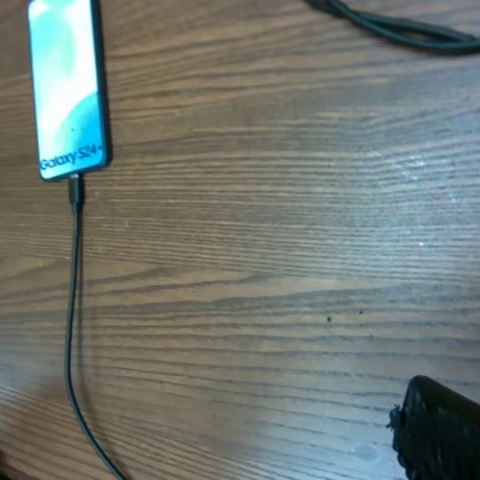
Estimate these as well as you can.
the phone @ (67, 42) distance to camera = 344 millimeters
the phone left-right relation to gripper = left
